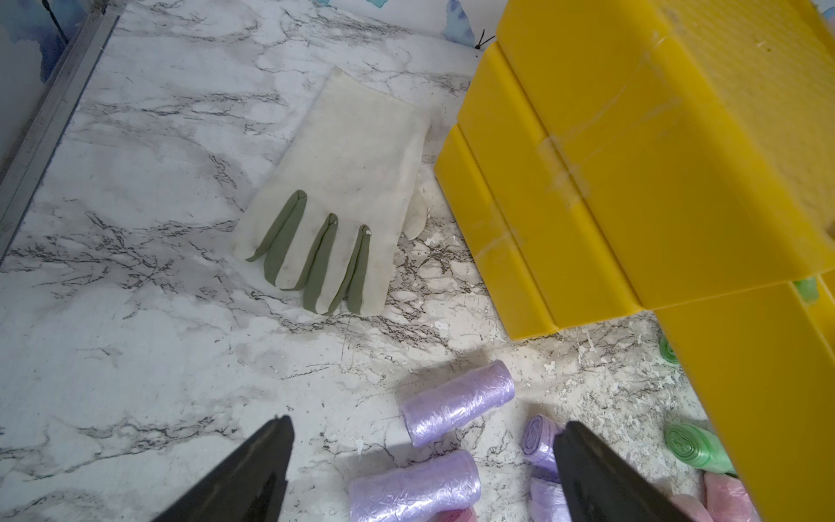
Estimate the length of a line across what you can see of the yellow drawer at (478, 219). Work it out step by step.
Real size ≈ 19.7 cm
Endpoints: (443, 146), (534, 335)
Size in the image = √((534 − 443)² + (335 − 146)²) = 210 px
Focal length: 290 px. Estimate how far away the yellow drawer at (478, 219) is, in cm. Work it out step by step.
Depth = focal length × real size / size in the image = 290 × 19.7 / 210 = 27.2 cm
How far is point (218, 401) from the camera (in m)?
0.231
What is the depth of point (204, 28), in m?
0.331
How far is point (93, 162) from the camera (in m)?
0.261
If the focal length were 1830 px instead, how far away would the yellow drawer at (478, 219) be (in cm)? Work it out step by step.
Depth = focal length × real size / size in the image = 1830 × 19.7 / 210 = 171.7 cm
